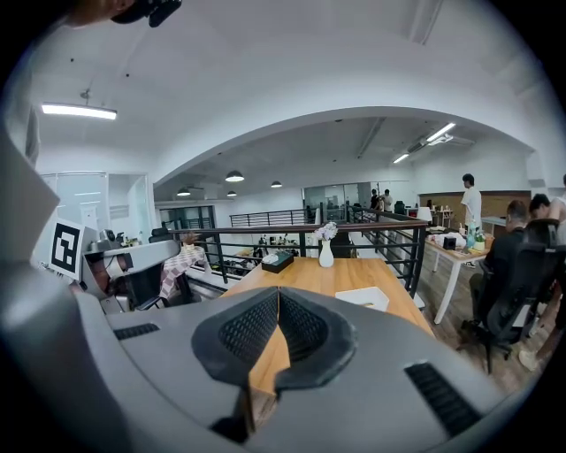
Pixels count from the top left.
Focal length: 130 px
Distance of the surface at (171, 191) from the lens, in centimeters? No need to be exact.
496cm.
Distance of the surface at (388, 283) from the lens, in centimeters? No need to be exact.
61cm.
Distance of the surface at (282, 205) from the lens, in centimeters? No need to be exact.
693cm.
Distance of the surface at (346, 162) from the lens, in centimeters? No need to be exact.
556cm.
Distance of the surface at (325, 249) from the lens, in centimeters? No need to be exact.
93cm.
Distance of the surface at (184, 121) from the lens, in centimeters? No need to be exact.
183cm.
